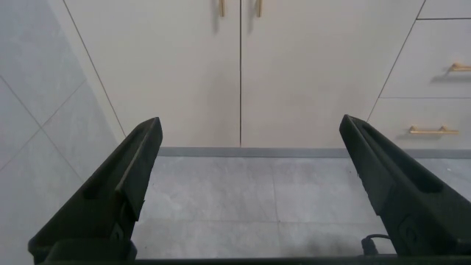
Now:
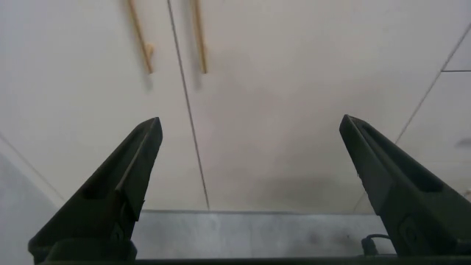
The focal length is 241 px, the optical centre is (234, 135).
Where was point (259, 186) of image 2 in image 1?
[282, 121]
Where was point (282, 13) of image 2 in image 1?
out of view
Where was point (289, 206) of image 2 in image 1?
[303, 142]
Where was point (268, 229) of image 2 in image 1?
[285, 167]
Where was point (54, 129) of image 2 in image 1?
[144, 67]
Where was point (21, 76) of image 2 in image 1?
[136, 24]
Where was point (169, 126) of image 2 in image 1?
[225, 64]
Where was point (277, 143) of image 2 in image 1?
[298, 80]
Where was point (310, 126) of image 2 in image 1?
[321, 65]
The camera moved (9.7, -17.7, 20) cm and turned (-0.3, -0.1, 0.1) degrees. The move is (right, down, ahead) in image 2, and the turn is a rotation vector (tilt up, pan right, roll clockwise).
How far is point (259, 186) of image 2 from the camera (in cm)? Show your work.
In image 1: (282, 121)
Lens distortion: small
Corrected for the turn = (282, 121) rotated by (0.3, 0.1, -0.1) degrees = (282, 120)
Shift in y = 120 - 186 = -66 px
Pixels from centre = 120 - 135 = -15 px
Depth = (focal length * move down - pixels from centre * move ahead) / shift = (241 * (-17.7) - (-15) * 20) / (-66) = (-4265.7 - (-300)) / (-66) = -3965.7 / (-66) = 60.1 cm
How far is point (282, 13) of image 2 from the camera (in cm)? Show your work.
In image 1: out of view, so can't triangulate
Depth ~ 30.5 cm
